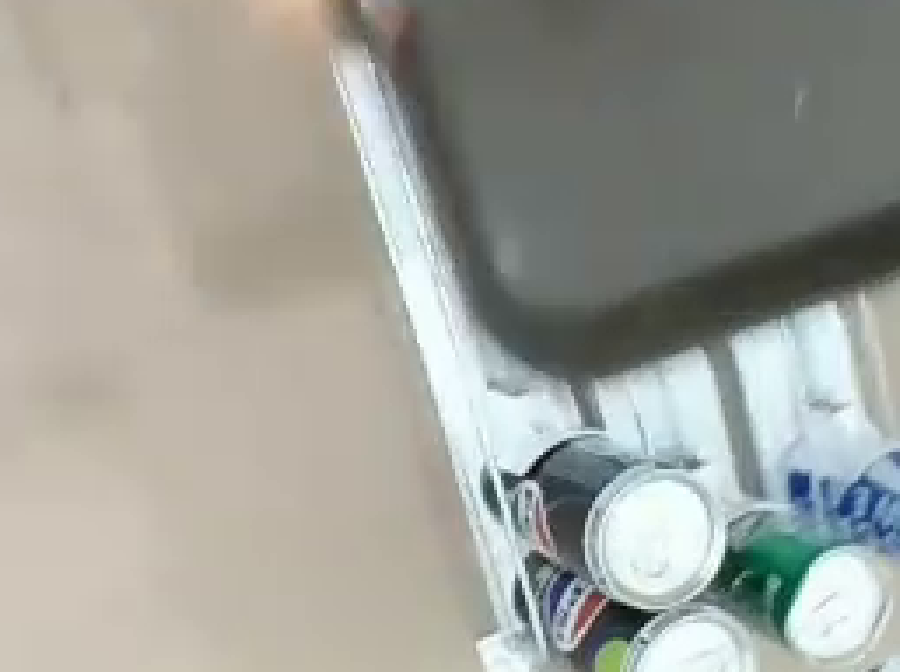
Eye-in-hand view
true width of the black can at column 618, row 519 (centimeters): 4.8
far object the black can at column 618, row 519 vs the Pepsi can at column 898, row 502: Pepsi can
